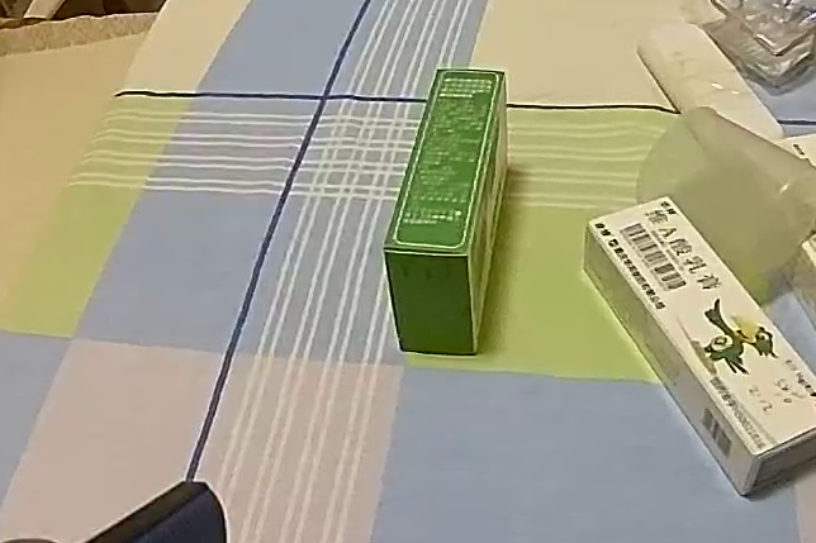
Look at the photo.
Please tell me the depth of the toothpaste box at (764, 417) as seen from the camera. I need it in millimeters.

312

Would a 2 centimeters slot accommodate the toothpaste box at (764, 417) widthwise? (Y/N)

N

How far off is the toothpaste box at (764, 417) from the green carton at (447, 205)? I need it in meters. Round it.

0.14

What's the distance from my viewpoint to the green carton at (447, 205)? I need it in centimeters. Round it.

34

